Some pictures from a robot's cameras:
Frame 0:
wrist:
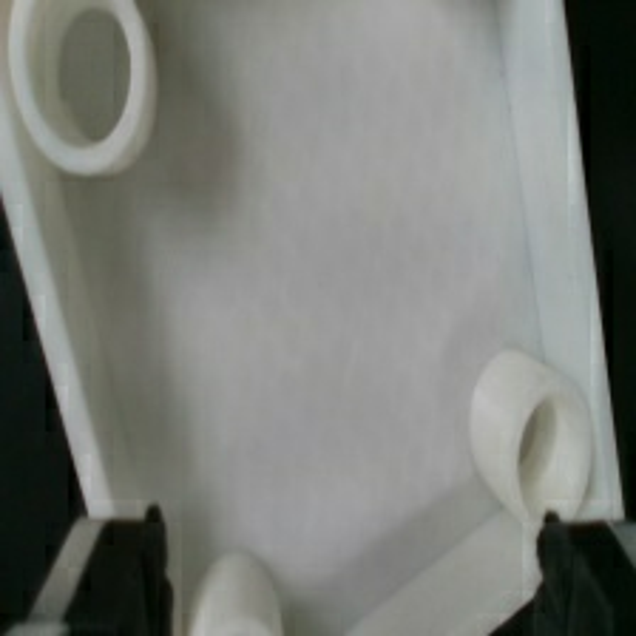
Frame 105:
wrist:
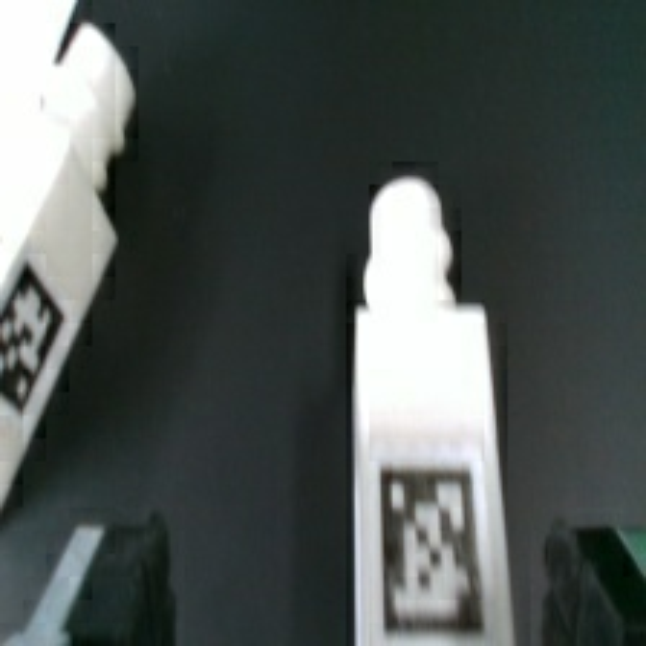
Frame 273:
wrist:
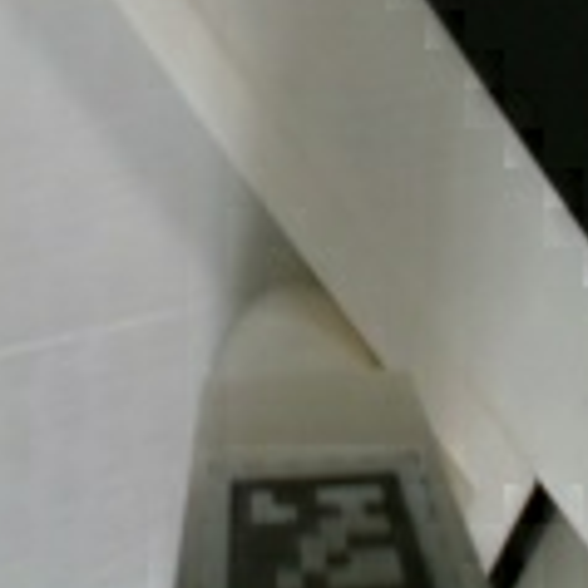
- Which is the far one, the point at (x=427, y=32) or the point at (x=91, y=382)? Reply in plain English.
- The point at (x=91, y=382), it's more distant.
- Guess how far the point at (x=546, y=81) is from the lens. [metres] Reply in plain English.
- Its depth is about 0.142 metres.
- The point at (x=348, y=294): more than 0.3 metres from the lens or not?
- no
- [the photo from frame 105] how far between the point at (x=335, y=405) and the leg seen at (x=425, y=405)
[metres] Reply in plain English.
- About 0.038 metres, straight-line.
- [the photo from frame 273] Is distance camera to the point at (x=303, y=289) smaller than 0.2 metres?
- yes
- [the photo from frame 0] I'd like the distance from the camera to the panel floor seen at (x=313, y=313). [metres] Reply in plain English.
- Roughly 0.160 metres from the viewpoint.
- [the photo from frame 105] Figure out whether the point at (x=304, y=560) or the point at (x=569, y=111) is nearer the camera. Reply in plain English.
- The point at (x=304, y=560) is closer to the camera.
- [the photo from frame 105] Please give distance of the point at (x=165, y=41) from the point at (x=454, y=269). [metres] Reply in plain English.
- My estimate is 0.116 metres.
